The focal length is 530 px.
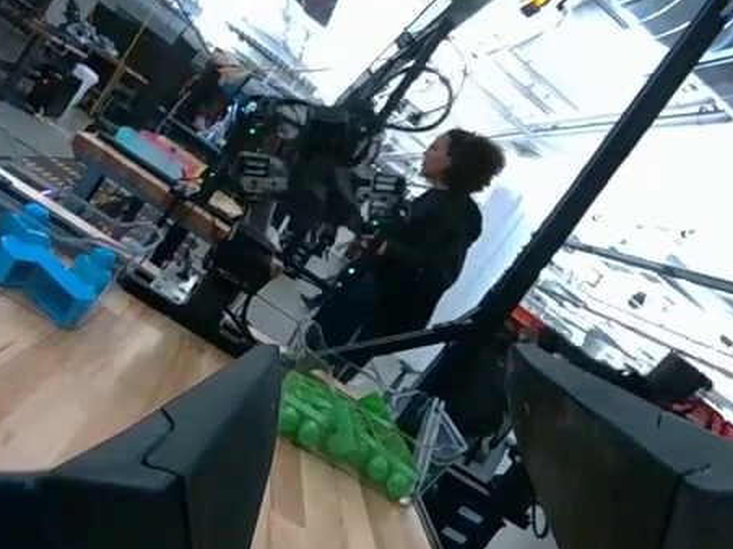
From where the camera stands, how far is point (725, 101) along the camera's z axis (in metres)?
2.546

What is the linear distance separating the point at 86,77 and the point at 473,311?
4.977m

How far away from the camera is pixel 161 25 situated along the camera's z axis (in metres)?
4.595

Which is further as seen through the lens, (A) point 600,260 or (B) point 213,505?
(A) point 600,260

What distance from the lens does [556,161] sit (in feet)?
15.779

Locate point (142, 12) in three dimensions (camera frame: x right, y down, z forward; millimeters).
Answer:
(-1978, -2314, 4568)

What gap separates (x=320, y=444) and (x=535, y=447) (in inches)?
23.08

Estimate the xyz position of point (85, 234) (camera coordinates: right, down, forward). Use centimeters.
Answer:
(-41.3, -5.9, 75.8)

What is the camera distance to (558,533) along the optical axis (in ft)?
0.284

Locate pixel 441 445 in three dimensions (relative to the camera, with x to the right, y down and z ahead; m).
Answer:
(0.104, 0.240, 0.737)

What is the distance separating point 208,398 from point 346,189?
0.592 metres

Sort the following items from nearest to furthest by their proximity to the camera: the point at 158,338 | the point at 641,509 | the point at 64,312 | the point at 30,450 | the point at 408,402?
1. the point at 641,509
2. the point at 30,450
3. the point at 64,312
4. the point at 158,338
5. the point at 408,402

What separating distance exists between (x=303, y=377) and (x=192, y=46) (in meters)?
4.739

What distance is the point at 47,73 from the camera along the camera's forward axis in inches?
180.76

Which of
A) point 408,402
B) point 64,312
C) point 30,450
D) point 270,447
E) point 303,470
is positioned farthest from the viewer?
point 408,402

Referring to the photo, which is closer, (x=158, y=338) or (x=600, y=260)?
(x=158, y=338)

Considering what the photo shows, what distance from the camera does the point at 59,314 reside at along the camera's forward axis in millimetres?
527

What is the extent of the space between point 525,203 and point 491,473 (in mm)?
4270

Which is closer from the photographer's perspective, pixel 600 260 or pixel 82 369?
pixel 82 369

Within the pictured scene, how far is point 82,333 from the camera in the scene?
538 millimetres

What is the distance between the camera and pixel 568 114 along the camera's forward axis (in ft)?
14.696

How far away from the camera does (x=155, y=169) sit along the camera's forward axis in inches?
73.01

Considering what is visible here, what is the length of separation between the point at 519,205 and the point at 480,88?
1.104m
